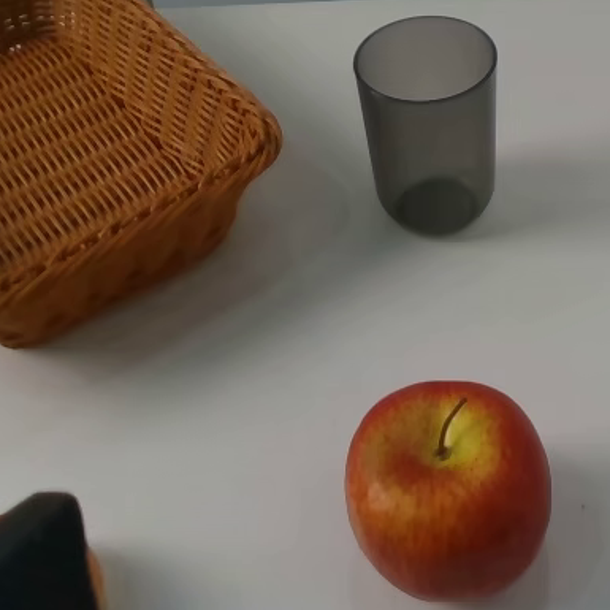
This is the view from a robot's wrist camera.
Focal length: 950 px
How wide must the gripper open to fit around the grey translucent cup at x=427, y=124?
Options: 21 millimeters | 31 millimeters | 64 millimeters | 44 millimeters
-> 64 millimeters
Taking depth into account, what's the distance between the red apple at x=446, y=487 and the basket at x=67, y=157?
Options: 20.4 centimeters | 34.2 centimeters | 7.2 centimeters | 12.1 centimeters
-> 34.2 centimeters
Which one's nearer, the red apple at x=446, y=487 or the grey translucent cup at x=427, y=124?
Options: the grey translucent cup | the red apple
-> the red apple
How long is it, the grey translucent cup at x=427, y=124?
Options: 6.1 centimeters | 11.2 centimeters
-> 11.2 centimeters
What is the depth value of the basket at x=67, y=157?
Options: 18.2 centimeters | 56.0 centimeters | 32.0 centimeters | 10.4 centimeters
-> 56.0 centimeters
